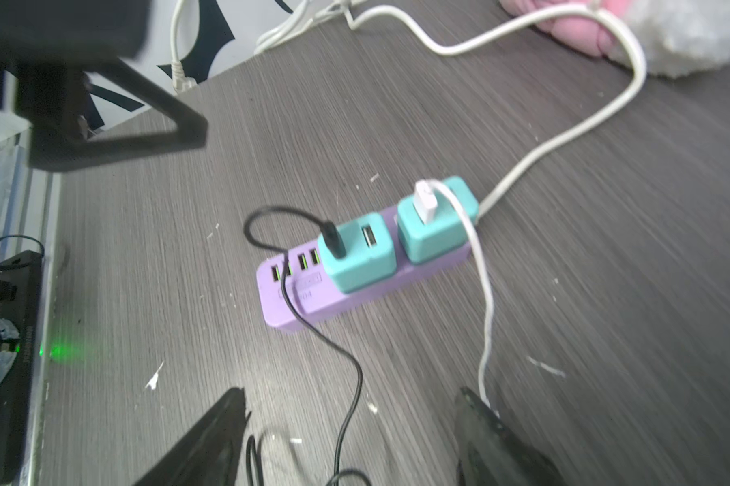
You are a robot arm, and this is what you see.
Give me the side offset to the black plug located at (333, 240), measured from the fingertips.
left 1.5 cm

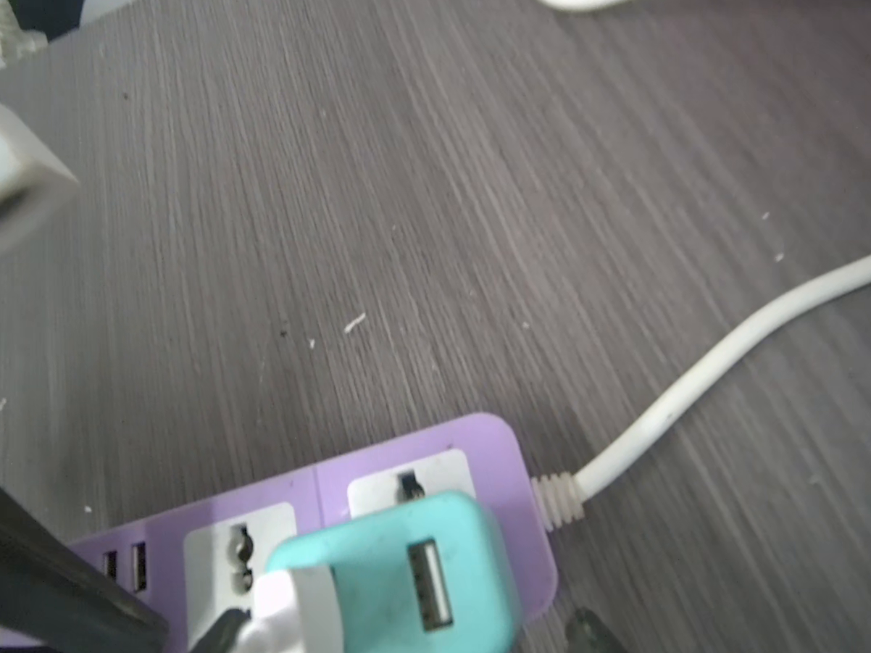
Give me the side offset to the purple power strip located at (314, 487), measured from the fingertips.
left 3.1 cm

